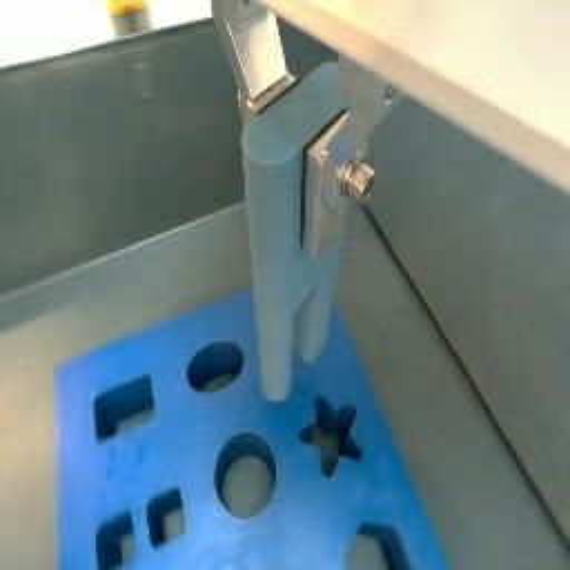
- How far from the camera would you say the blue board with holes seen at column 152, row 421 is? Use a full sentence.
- The camera is separated from the blue board with holes seen at column 152, row 421 by 253 mm.
